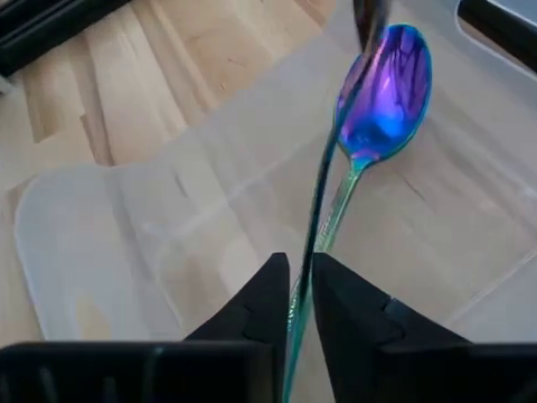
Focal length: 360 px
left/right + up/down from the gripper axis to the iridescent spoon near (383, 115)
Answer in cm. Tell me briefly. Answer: You'd move 3.8 centimeters right and 3.6 centimeters up.
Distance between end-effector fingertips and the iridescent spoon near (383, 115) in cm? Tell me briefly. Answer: Something like 8.5 centimeters.
